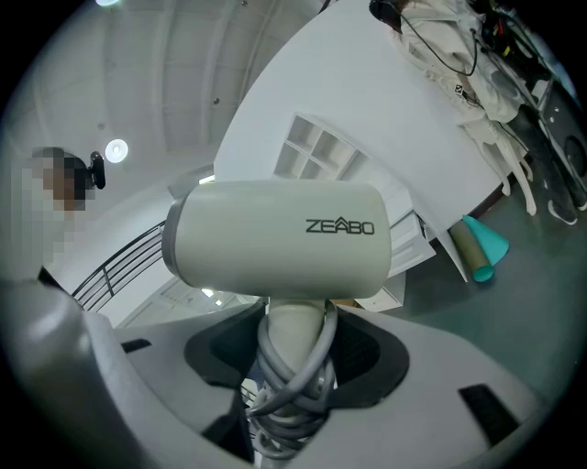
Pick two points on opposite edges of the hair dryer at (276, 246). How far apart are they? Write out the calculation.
True span ≈ 8.3 cm
Edge pixels: (276, 179), (276, 298)
Apparent span = 298 - 179 = 119 px
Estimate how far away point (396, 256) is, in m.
0.58
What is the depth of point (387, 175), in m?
1.07
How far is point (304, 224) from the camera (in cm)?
7.9
